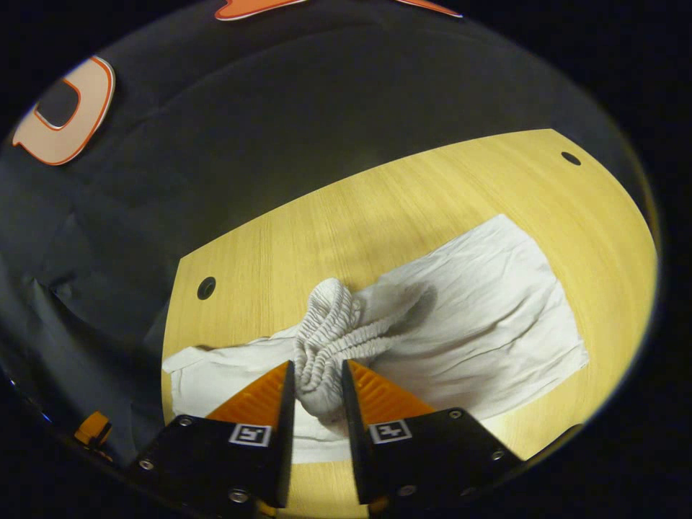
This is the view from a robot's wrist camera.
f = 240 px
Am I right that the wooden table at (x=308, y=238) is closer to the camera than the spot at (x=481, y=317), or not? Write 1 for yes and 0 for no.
0

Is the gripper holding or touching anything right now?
Yes, it appears to have a bunched-up part of a whitish cloth item between its fingers.

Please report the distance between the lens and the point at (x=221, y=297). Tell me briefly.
Maybe 362 millimeters.

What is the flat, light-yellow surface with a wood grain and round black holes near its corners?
It looks like a wooden table or desk top.

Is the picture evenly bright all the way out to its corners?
No, the corners are black and the view is rounded, as if seen through a fisheye lens.

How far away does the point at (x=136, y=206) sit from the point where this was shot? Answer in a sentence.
It's about 273 millimeters away.

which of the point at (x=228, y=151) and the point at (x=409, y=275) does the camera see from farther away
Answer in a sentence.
The point at (x=228, y=151) is the more distant one.

